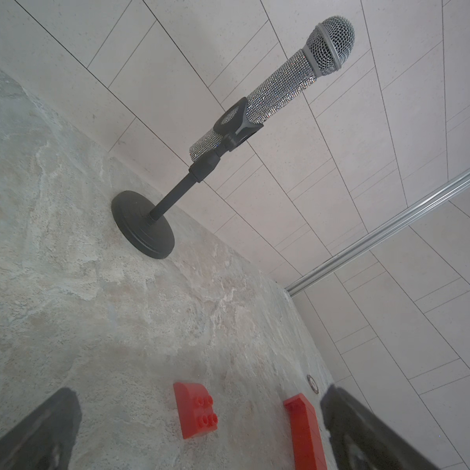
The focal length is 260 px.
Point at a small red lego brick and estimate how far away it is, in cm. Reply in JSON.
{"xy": [199, 420], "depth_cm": 23.4}
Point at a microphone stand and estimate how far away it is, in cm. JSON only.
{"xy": [141, 222], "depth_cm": 35.8}
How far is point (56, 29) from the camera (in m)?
0.342
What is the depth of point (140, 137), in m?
0.458
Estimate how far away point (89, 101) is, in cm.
40.3
